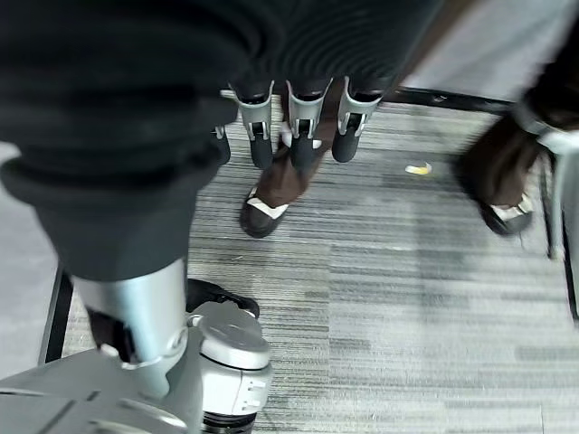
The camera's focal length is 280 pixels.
I want to know how far the spot at [391, 409] is from the camera. In mm, please.
~593 mm.
between the spot at [25, 270] and the spot at [54, 376] which is further from camera
The spot at [25, 270].
Which is closest to the camera between the spot at [544, 359] and the spot at [123, 223]?
The spot at [123, 223].
From where the camera sits, does the spot at [142, 252] lie nearer than the spot at [138, 208]?
No.
The spot at [25, 270] to the spot at [54, 376], how far, in mm?
~383 mm.
